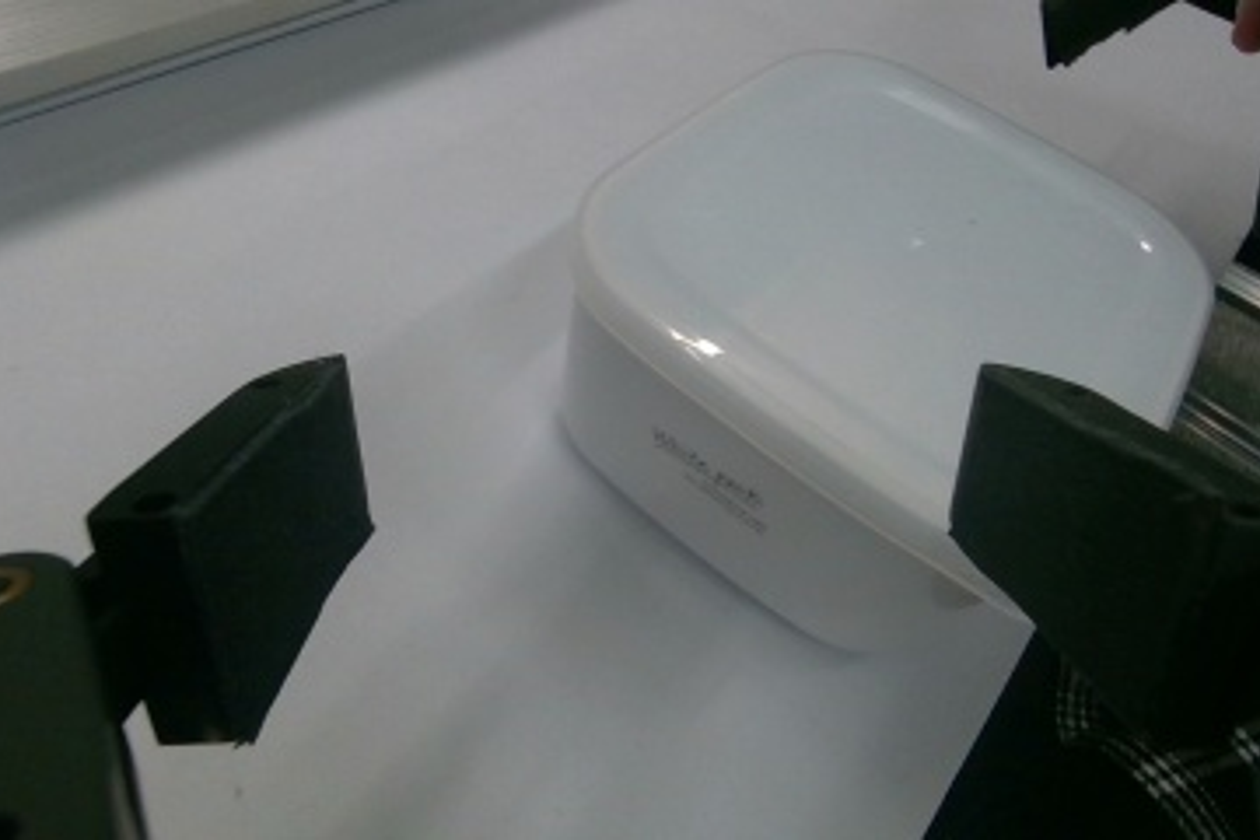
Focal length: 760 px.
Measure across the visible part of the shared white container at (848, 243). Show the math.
True size ≈ 13.0 cm
Edges: (686, 544), (1020, 134)
Size in pixels = √((1020 − 686)² + (544 − 134)²) = 529 px
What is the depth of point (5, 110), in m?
0.218
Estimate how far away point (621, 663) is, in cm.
16.3
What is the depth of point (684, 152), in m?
0.162
